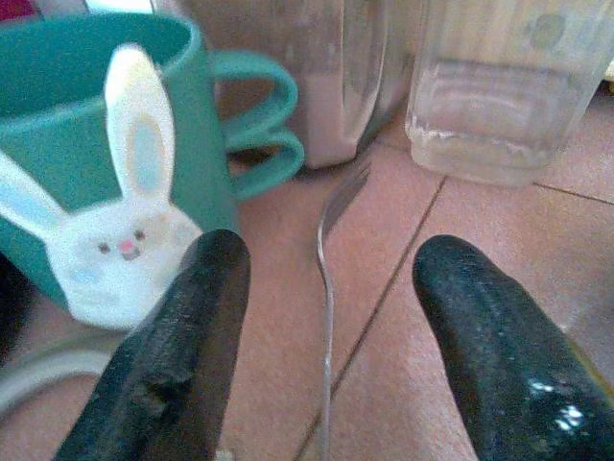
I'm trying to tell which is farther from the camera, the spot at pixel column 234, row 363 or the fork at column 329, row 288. fork at column 329, row 288
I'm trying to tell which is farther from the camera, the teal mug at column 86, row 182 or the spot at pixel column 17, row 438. spot at pixel column 17, row 438
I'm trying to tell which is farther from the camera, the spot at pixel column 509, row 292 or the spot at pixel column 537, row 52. spot at pixel column 537, row 52
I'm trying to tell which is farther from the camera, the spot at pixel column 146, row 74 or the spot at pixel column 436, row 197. spot at pixel column 436, row 197
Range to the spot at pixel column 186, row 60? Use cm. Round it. 10
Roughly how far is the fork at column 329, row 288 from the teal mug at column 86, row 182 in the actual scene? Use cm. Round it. 10
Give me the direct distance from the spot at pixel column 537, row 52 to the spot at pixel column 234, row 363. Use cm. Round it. 17
